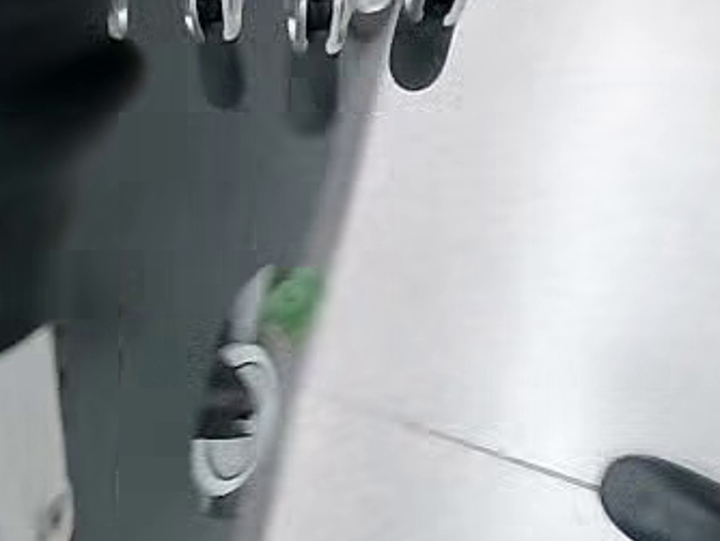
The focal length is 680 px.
Seen from the camera, point (253, 352) lies at a depth of 25 in.
Looking through the camera, point (578, 367) is about 23 in away.
Seen from the camera, of point (656, 511) and point (330, 311) the further one is point (330, 311).
Point (440, 453) lies at roughly 24 in from the camera.
The distance from the camera to point (244, 261) is 23 in.
Between point (580, 128) and point (656, 511), the distance is 12 in.
The picture puts point (580, 128) at a depth of 24 in.
